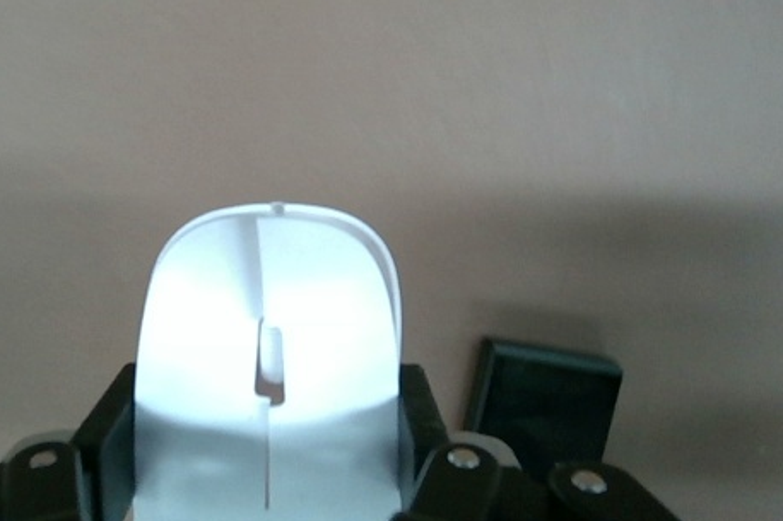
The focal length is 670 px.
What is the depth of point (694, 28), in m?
0.341
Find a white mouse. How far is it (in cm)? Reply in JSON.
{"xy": [267, 448], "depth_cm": 13.5}
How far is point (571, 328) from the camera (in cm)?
34.5
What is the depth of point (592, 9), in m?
0.336
